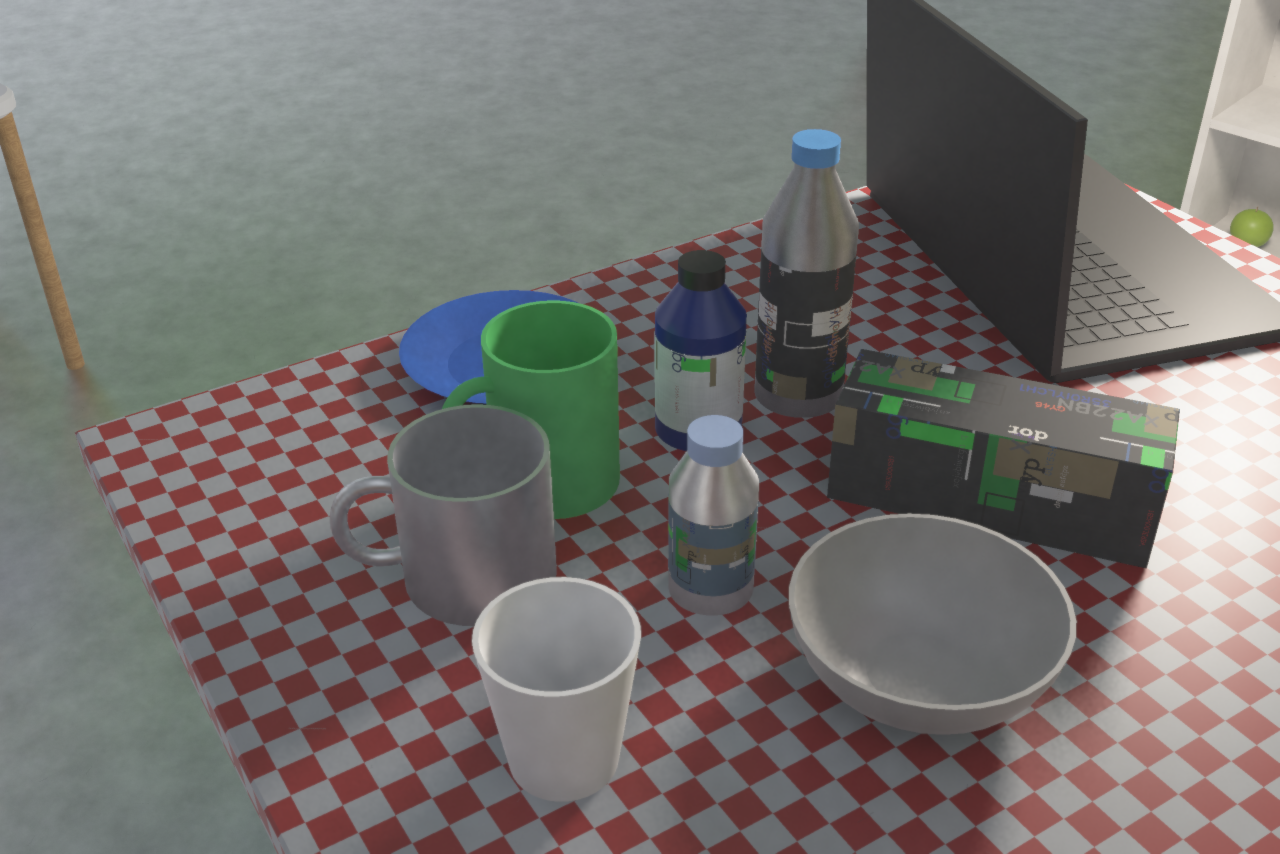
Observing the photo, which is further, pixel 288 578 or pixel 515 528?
pixel 288 578

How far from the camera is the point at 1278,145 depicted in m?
2.27

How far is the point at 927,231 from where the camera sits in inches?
44.01

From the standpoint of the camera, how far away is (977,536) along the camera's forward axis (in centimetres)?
77.4

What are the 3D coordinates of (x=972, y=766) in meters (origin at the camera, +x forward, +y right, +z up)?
(0.704, 0.169, -0.172)

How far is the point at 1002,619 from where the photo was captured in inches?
30.11

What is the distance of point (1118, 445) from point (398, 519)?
0.41 m

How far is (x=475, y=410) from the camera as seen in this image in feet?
2.65

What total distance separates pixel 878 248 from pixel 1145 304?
0.22 m

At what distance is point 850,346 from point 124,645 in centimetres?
111.0

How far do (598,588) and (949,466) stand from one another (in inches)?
10.24

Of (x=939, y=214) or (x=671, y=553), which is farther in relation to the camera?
(x=939, y=214)

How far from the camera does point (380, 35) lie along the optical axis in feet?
11.30

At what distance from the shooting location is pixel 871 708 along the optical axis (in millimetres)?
684

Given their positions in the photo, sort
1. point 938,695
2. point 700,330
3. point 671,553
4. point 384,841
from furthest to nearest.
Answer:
point 700,330, point 671,553, point 938,695, point 384,841

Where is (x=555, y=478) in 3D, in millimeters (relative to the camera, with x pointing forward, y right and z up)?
(847, -52, -31)

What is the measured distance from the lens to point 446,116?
3037mm
